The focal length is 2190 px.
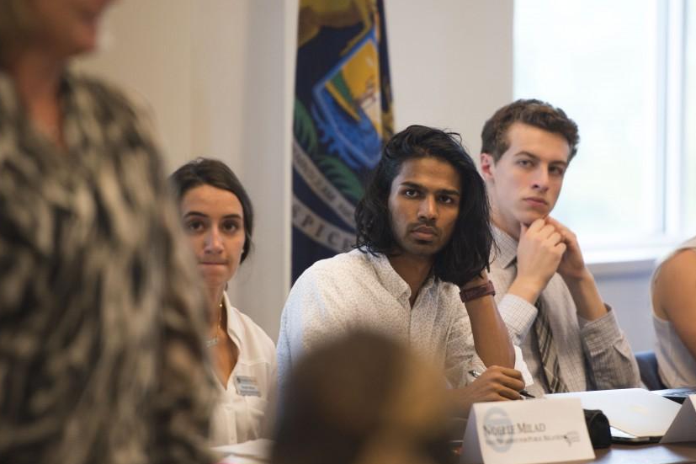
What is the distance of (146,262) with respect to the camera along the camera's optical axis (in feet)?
6.54

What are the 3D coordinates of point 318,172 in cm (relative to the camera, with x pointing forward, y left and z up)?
(779, 10, 21)

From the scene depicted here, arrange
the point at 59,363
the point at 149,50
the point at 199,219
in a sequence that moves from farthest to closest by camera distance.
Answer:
1. the point at 149,50
2. the point at 199,219
3. the point at 59,363

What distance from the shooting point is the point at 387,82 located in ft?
26.7

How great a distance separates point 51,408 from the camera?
6.13ft

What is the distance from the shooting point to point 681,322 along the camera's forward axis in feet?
20.3

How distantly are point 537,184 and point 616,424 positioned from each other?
202 cm

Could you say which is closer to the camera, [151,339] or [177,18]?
[151,339]

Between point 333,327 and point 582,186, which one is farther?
point 582,186

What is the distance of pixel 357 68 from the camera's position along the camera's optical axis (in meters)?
7.88

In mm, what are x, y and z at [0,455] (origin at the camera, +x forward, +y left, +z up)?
(1848, 293, -188)

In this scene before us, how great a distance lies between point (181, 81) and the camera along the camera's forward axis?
24.3ft

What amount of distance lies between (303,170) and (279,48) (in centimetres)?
96

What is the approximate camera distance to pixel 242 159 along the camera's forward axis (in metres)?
8.59

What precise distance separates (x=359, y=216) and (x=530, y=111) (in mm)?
1280

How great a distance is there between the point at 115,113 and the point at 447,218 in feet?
10.3

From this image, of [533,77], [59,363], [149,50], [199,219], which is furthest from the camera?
[533,77]

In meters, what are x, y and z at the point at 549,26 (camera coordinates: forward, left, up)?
(11.06, -1.02, 1.04)

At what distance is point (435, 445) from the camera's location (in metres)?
1.30

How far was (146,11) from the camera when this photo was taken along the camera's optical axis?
23.2 ft

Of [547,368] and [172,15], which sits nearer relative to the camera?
[547,368]

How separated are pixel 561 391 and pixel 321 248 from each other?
2021 millimetres

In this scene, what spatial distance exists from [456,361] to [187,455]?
11.1 ft
